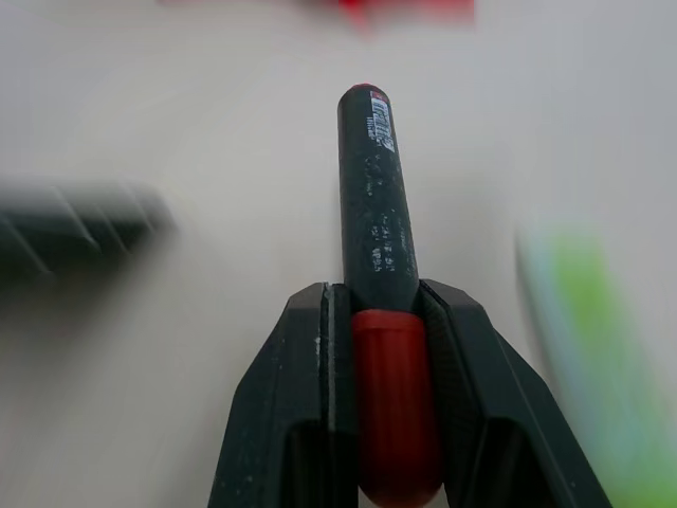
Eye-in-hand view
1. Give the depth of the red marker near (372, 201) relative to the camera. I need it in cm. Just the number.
10.1
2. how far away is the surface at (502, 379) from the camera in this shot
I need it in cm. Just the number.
6.1
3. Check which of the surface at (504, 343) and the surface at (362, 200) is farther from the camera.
surface at (362, 200)
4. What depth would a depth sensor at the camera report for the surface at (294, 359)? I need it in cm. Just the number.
6.5
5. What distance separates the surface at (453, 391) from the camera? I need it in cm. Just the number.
6.5
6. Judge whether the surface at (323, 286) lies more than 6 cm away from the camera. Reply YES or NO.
YES
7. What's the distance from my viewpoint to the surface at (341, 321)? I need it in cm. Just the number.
7.6
